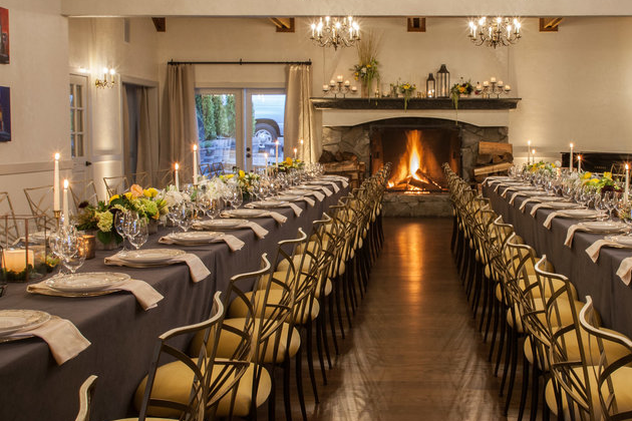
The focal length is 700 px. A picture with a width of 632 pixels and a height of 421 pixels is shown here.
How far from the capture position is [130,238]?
11.3ft

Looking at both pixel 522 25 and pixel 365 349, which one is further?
pixel 522 25

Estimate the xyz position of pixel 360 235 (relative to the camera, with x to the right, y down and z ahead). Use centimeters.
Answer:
(43, 22, 646)

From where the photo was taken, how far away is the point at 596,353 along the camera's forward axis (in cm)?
279

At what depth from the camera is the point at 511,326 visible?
11.9 feet

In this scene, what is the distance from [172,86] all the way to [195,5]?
504cm

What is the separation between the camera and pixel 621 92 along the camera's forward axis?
12.7 metres

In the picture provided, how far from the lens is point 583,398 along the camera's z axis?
1.95 meters

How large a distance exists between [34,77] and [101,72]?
2815mm

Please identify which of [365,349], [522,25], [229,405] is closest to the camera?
[229,405]

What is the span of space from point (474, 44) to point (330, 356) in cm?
980

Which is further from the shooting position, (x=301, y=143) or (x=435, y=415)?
(x=301, y=143)

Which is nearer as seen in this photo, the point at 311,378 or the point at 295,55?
the point at 311,378

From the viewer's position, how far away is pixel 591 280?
12.7ft

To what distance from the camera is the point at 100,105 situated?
37.8ft

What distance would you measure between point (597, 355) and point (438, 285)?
400 cm

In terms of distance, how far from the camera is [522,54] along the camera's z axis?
12982mm

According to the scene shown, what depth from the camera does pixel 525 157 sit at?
13107 millimetres

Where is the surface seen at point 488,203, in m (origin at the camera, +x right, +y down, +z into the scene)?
(1.42, -0.05, 5.64)

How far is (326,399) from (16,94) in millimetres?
6094

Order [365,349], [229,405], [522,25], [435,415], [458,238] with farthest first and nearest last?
1. [522,25]
2. [458,238]
3. [365,349]
4. [435,415]
5. [229,405]

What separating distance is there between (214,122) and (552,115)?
21.8 feet

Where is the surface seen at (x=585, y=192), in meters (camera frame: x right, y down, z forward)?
(2.35, -0.15, 5.84)
